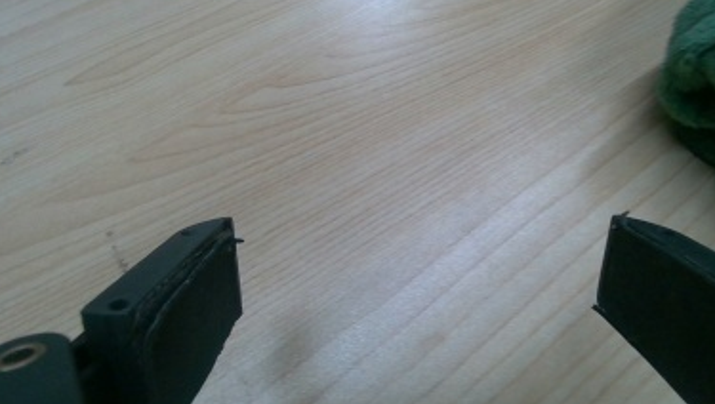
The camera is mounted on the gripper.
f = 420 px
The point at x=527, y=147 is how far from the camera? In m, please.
0.161 m
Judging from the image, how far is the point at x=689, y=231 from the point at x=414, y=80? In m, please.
0.119 m
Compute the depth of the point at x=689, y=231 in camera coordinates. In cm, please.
14.2 cm
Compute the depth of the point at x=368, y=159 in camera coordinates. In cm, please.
16.2 cm
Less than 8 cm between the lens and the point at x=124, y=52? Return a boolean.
false
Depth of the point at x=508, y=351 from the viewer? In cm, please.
12.7 cm
